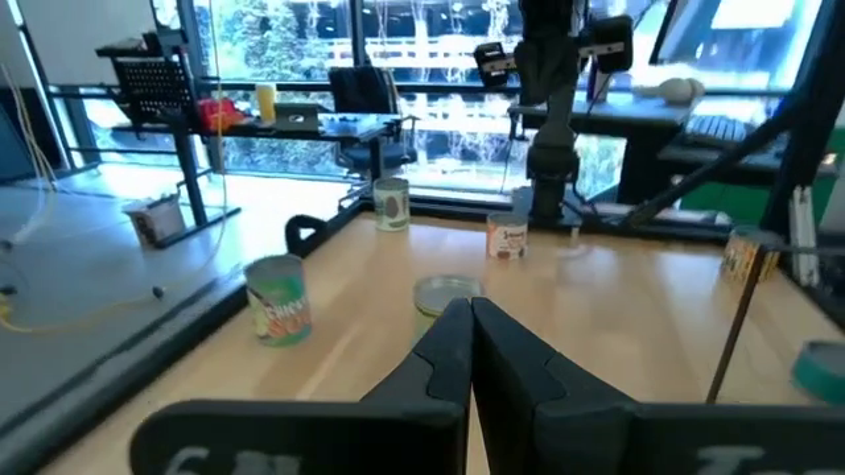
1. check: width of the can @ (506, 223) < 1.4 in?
no
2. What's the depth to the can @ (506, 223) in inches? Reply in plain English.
Relative to the camera, the can @ (506, 223) sits at a depth of 25.9 in.
